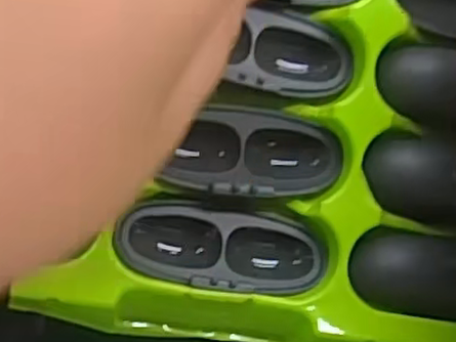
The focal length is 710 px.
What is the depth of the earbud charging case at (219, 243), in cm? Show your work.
Endpoints: (114, 232), (325, 265)
Physical size ≈ 6.8 cm
Size in the image = √((325 − 114)² + (265 − 232)²) = 214 px
Depth = focal length × physical size / size in the image = 710 × 6.8 / 214 = 22.6 cm
